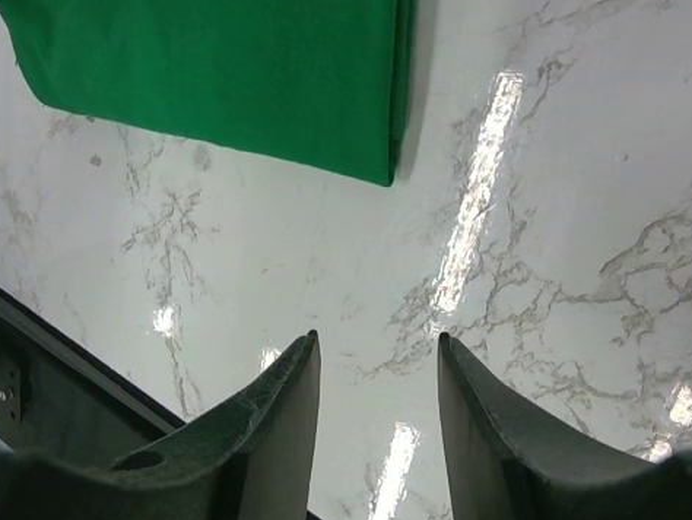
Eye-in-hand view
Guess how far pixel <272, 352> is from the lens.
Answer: around 30.5 centimetres
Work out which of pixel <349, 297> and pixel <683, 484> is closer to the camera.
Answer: pixel <683, 484>
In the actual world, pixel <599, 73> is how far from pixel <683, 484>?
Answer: around 18.4 centimetres
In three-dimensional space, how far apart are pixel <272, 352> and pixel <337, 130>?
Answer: around 13.0 centimetres
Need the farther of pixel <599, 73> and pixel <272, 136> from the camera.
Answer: pixel <272, 136>
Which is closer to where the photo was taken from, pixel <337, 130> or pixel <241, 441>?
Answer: pixel <241, 441>
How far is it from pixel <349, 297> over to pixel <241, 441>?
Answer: around 18.5 centimetres
